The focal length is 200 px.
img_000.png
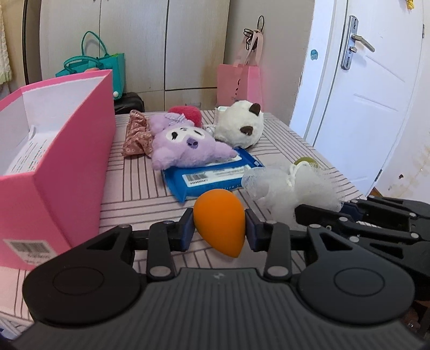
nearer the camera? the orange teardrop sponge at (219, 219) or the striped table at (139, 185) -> The orange teardrop sponge.
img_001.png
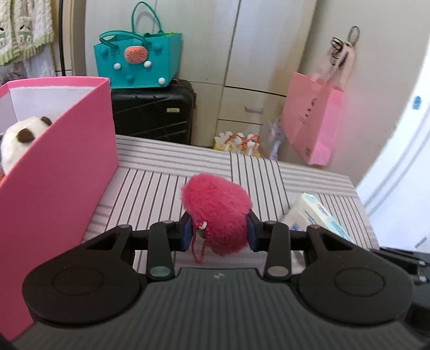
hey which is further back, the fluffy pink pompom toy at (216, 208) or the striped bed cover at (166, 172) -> The striped bed cover.
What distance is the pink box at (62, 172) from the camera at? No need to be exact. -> 5 in.
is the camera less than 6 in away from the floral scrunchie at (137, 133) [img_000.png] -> No.
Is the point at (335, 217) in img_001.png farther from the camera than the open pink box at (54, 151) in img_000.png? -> Yes.
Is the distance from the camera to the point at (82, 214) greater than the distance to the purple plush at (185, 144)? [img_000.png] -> No.
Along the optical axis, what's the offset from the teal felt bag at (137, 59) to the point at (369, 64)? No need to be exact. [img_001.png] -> -7 in.
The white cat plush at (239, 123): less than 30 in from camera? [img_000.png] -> Yes.
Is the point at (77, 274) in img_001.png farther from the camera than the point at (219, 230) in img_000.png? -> No.
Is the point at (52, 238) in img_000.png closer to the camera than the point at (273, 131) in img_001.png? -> Yes.
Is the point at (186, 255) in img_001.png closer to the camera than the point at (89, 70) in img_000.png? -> Yes.
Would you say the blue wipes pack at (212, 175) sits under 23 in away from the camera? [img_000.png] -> Yes.
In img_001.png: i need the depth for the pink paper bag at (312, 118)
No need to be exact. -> 24 in.
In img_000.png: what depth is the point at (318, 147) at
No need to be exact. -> 30 in.
